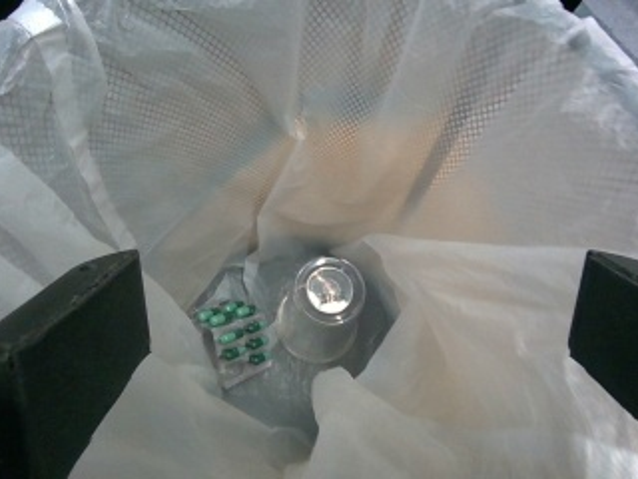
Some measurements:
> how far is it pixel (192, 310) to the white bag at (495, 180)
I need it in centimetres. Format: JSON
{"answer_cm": 24.1}
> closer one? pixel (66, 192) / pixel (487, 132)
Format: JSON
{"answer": "pixel (66, 192)"}
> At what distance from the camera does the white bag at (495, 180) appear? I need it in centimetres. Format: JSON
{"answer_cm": 20.3}
